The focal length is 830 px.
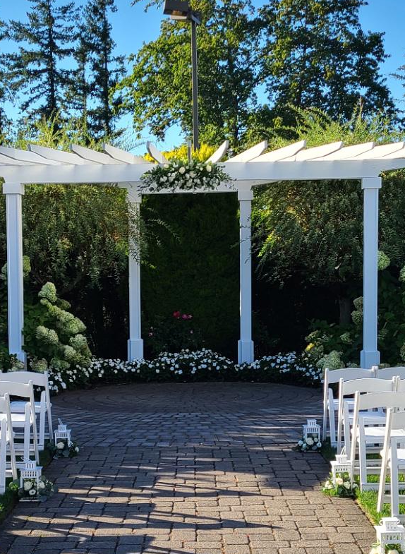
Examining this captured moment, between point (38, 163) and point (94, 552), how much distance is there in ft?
24.7

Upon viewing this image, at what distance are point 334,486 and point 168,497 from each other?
1202 millimetres

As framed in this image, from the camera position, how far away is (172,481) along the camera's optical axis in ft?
21.0

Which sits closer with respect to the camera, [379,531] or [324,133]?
[379,531]

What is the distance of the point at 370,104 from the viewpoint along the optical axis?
2809 centimetres

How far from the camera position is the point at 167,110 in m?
29.1

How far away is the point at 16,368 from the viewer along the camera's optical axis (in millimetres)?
11258

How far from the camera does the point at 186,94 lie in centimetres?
2783

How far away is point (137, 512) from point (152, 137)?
2497 centimetres

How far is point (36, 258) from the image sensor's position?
44.0 ft

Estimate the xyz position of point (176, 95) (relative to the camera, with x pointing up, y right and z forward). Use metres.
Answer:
(6.11, -0.88, 28.37)

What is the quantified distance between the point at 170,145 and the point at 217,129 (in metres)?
2.04

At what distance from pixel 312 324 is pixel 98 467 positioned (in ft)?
21.8

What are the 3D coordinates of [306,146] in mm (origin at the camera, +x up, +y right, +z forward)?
(2139, 1707, 13823)

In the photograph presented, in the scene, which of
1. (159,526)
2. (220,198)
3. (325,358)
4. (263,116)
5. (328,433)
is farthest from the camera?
(263,116)

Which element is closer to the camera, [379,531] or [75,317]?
[379,531]

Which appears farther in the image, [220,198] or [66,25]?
[66,25]

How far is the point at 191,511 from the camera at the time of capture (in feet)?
18.3

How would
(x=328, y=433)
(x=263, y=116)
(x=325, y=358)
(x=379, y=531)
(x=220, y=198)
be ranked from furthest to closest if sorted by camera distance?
(x=263, y=116) > (x=220, y=198) > (x=325, y=358) > (x=328, y=433) > (x=379, y=531)

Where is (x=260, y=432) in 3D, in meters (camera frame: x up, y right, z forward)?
(-1.60, 0.59, 8.43)

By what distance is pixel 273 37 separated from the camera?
28583 mm

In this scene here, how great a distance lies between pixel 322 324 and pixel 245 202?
7.68 ft

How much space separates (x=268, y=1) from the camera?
2896 cm
